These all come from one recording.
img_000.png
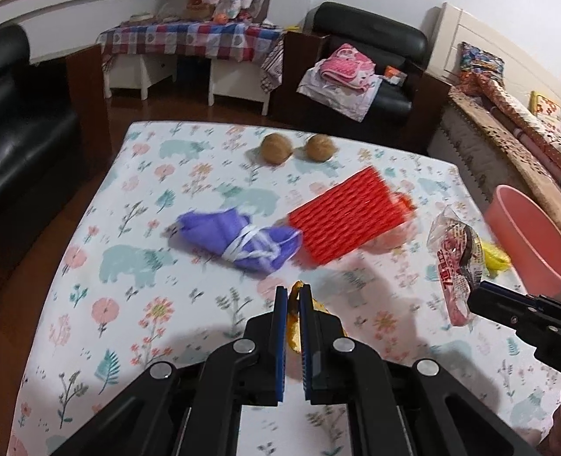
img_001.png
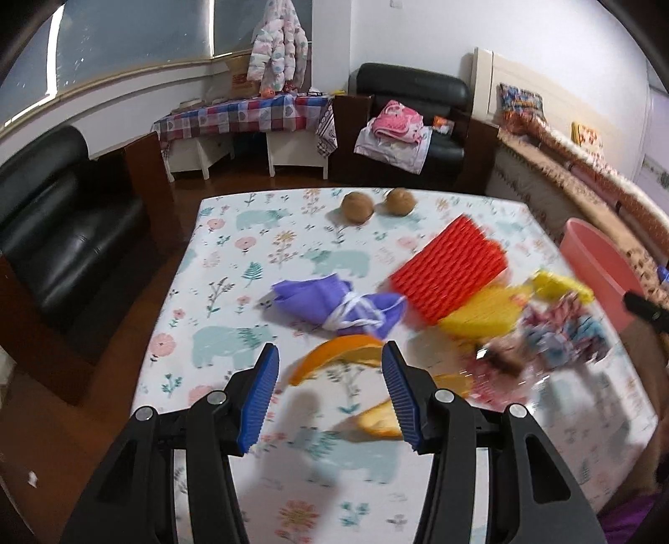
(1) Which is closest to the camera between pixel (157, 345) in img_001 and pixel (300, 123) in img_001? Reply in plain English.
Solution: Pixel (157, 345) in img_001 is closer to the camera.
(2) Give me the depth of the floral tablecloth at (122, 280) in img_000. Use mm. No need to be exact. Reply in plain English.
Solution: It's 182 mm away.
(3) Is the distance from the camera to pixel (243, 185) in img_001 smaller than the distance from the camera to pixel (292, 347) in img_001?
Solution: Nope.
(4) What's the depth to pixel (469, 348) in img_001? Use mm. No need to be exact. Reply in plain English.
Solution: Roughly 156 mm.
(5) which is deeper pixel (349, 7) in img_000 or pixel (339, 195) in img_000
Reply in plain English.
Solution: I'd go with pixel (349, 7) in img_000.
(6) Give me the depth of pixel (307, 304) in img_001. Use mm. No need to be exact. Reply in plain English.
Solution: Depth: 183 mm.
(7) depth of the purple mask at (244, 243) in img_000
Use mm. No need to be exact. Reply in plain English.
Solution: 203 mm.
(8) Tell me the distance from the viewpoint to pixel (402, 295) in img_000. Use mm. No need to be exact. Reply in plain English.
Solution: Somewhere near 217 mm.
